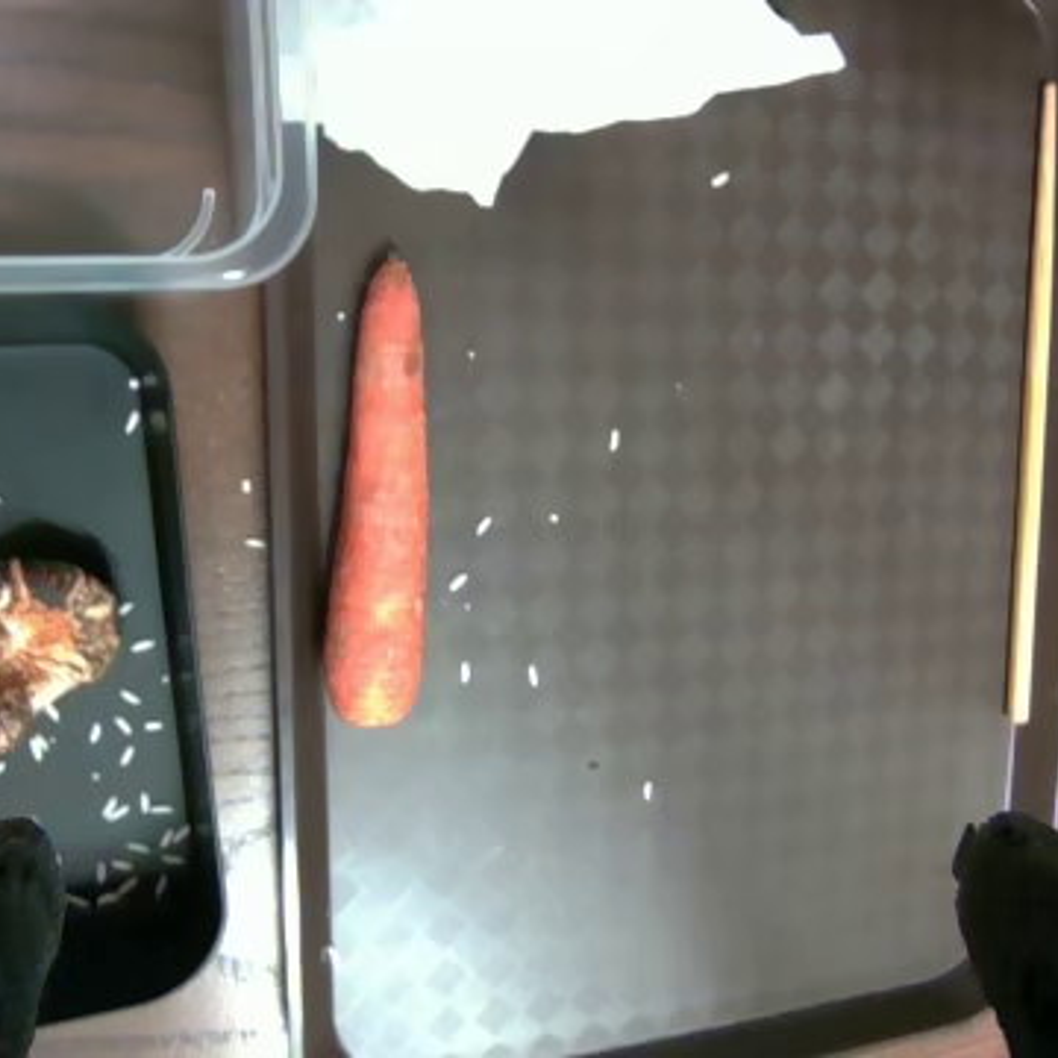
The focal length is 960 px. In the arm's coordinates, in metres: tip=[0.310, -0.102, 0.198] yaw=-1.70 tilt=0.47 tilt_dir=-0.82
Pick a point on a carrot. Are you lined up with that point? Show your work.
Carrot: at (377, 592)
Where the gripper would land: (304, 579)
Gap right in the picture ~ 0.018 m
Gap up in the picture ~ -0.002 m
Picture right, in the arm's axes = (cos(yaw), sin(yaw)) = (cos(-1.70), sin(-1.70)) = (-0.129, -0.992)
Picture up, in the arm's axes = (-sin(yaw), cos(yaw)) = (0.992, -0.129)
Move = gap right * picture right + gap up * picture up = 0.018 * (-0.129, -0.992) + (-0.002) * (0.992, -0.129) = (-0.004, -0.018) m
Goal = tip + move = (0.310, -0.102) + (-0.004, -0.018) = (0.306, -0.120) m
Length of the move = sqrt((-0.004)**2 + (-0.018)**2) = 0.018 m
Lined up (within 0.02 m)? 0.018 < 0.02, so yes
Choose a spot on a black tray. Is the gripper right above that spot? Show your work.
Black tray: at (618, 862)
Where the gripper would land: (304, 579)
Gap right in the picture ~ 0.106 m
Gap up in the picture ~ -0.105 m
Picture right, in the arm's axes = (cos(yaw), sin(yaw)) = (cos(-1.70), sin(-1.70)) = (-0.129, -0.992)
Picture up, in the arm's axes = (-sin(yaw), cos(yaw)) = (0.992, -0.129)
Move = gap right * picture right + gap up * picture up = 0.106 * (-0.129, -0.992) + (-0.105) * (0.992, -0.129) = (-0.118, -0.092) m
Goal = tip + move = (0.310, -0.102) + (-0.118, -0.092) = (0.192, -0.194) m
Length of the move = sqrt((-0.118)**2 + (-0.092)**2) = 0.150 m
Lined up (within 0.02 m)? 0.150 >= 0.02, so no
